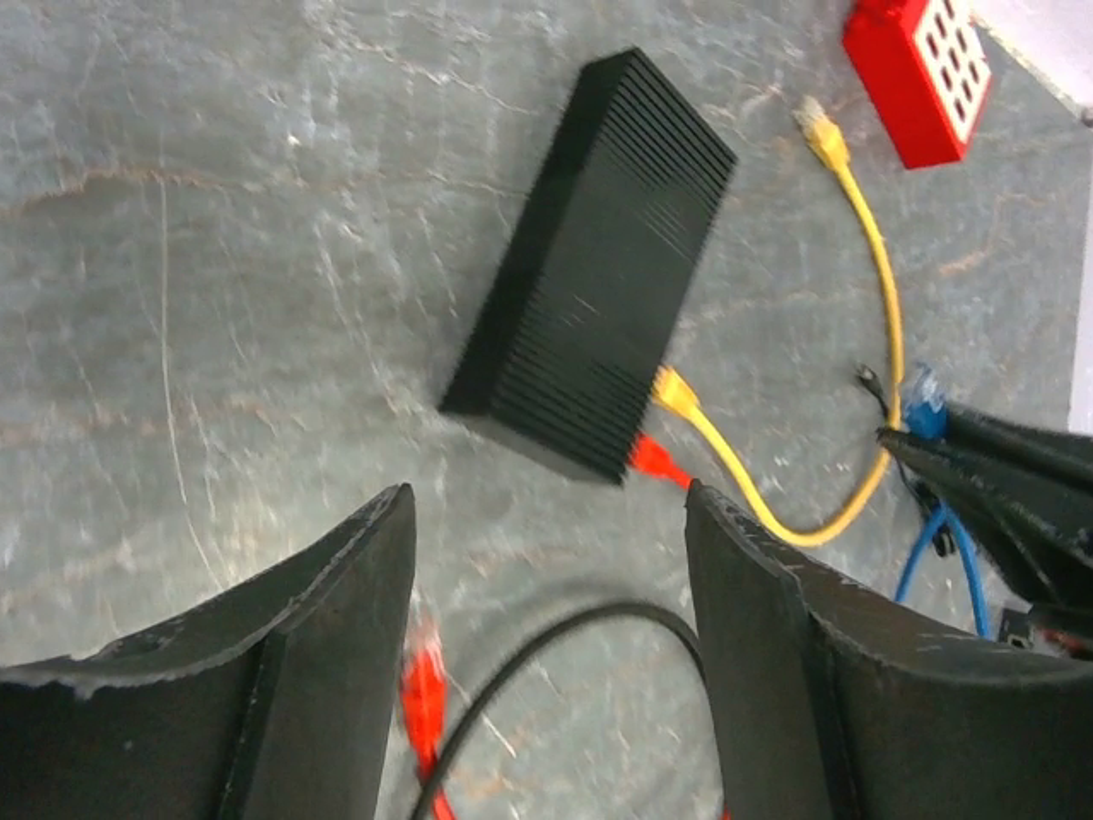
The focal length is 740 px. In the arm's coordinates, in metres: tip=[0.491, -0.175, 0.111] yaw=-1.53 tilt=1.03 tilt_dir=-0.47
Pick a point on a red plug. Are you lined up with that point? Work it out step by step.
Red plug: pixel (653, 462)
Going straight down, the gripper lands at: (349, 465)
Error right in the picture ≈ 0.120 m
Error up in the picture ≈ -0.006 m
Picture right, in the arm's axes = (cos(yaw), sin(yaw)) = (cos(-1.53), sin(-1.53)) = (0.041, -0.999)
Picture up, in the arm's axes = (-sin(yaw), cos(yaw)) = (0.999, 0.041)
Move = error right × picture right + error up × picture up = 0.120 × (0.041, -0.999) + (-0.006) × (0.999, 0.041) = (-0.001, -0.120) m
New position = tip + move = (0.491, -0.175) + (-0.001, -0.120) = (0.490, -0.295) m
Length of the move = √((-0.001)² + (-0.120)²) = 0.120 m
Lined up (within 0.02 m)? 0.120 ≥ 0.02, so no
